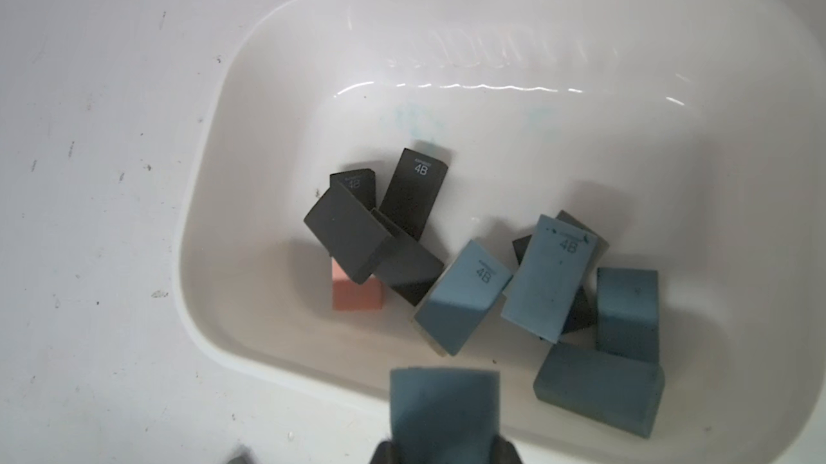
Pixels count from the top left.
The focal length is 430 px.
Width of the blue eraser @ (462, 296) greater than 0.013 meters?
Yes.
What's the end-to-end length of the blue eraser @ (462, 296)? Roughly is fine.
0.05 meters.
Give me the depth of the blue eraser @ (462, 296). Roughly is fine.
0.20 meters.
